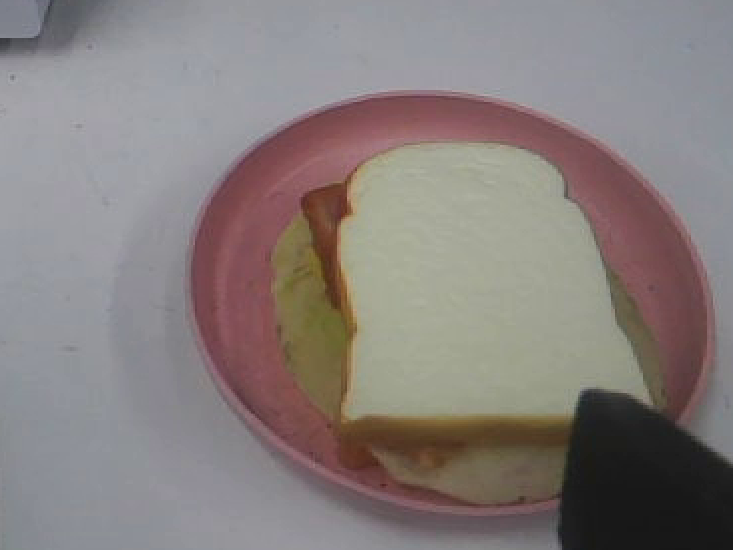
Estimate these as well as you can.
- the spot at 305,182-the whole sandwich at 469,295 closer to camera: The whole sandwich at 469,295
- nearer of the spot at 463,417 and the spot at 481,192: The spot at 463,417
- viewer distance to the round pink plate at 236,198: 43.7 cm
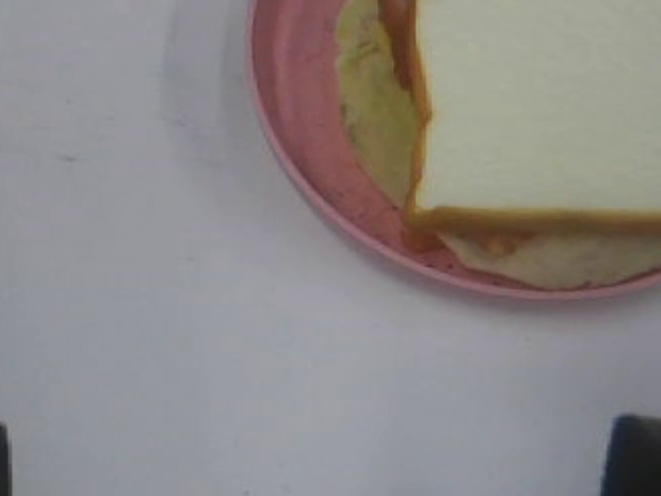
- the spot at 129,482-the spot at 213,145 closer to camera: The spot at 129,482
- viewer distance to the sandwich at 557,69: 35.7 cm
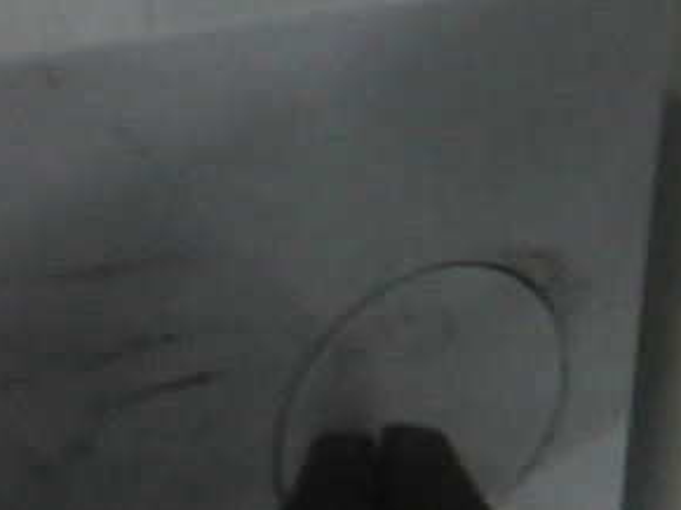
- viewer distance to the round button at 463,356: 12.6 cm
